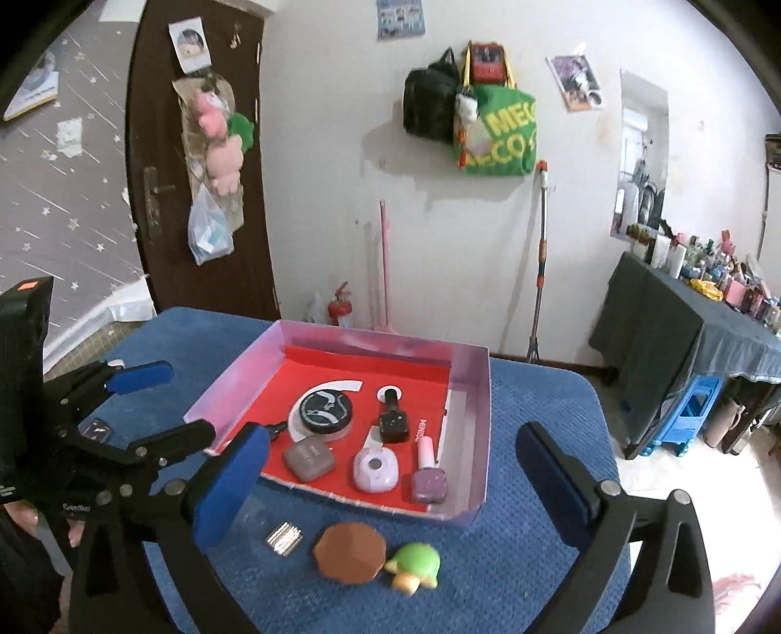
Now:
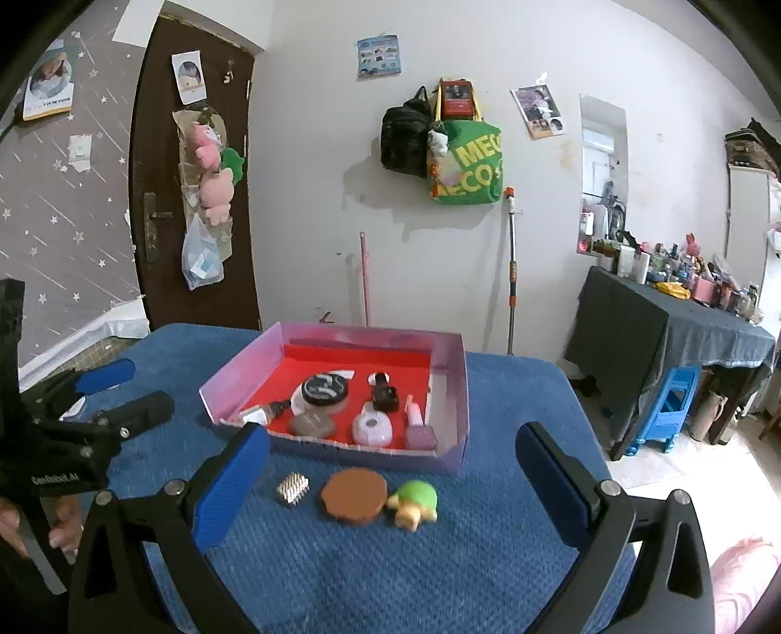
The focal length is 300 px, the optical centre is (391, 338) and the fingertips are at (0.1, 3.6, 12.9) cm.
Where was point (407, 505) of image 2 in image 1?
[406, 575]
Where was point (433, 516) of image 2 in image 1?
[433, 584]
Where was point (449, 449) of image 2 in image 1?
[460, 509]
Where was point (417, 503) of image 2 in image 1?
[417, 574]
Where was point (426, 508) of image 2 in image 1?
[426, 577]
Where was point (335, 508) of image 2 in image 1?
[328, 569]
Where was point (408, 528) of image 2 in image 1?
[405, 592]
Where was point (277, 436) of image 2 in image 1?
[268, 478]
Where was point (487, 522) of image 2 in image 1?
[490, 587]
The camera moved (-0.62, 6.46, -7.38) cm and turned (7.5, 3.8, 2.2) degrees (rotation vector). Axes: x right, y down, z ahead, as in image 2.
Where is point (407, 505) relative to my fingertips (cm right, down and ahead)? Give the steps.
Match in image 1: (406, 575)
Lens distortion: too large to triangulate
Depth ≈ 23.3 cm
Right of the camera ≈ 1.4 cm
Down from the camera ≈ 14.6 cm
Offset = (right, down, depth) − fingertips = (1.4, 14.6, 23.3) − (0.1, 3.6, 12.9) = (1.3, 11.0, 10.4) cm
Between the fingers? no
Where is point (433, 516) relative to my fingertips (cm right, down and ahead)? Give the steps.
Match in image 1: (433, 584)
Lens distortion: too large to triangulate
Depth ≈ 22.9 cm
Right of the camera ≈ 3.7 cm
Down from the camera ≈ 15.7 cm
Offset = (right, down, depth) − fingertips = (3.7, 15.7, 22.9) − (0.1, 3.6, 12.9) = (3.6, 12.1, 10.0) cm
Between the fingers? no
